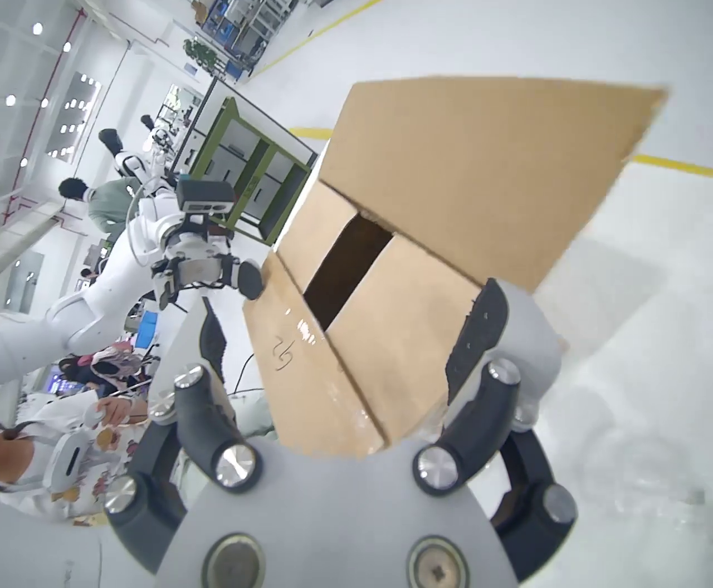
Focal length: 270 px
- nearer the camera, the surface at (190,174) or the surface at (547,369): The surface at (547,369)
- nearer the camera, the surface at (391,49) or the surface at (79,429): The surface at (79,429)
- nearer the camera, the surface at (101,164) or the surface at (594,262): The surface at (594,262)
- the surface at (547,369) / the surface at (391,49) distance: 2.29 metres
- viewer distance to the surface at (94,116): 4.63 metres
